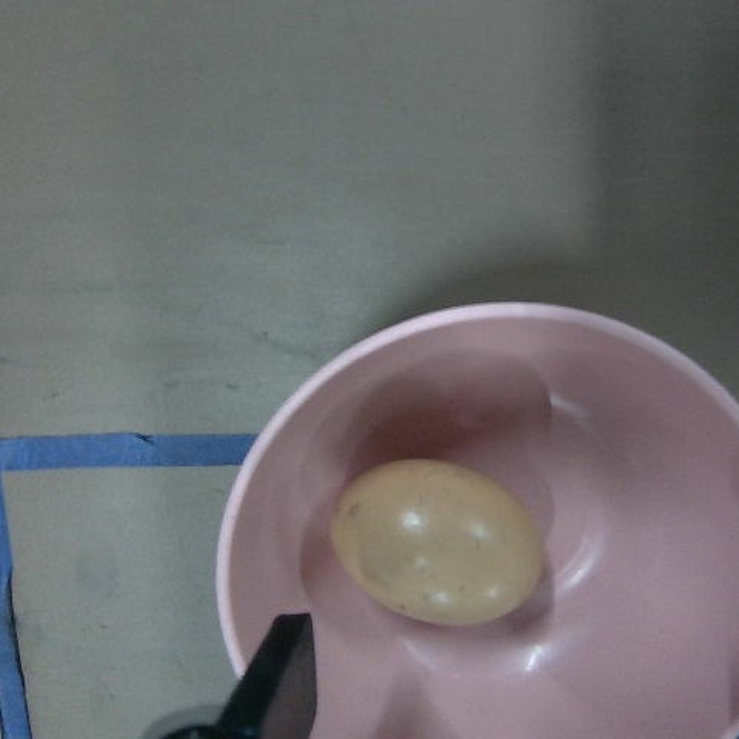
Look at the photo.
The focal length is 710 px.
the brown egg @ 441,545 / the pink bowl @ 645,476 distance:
6.1 centimetres
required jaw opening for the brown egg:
5.7 centimetres
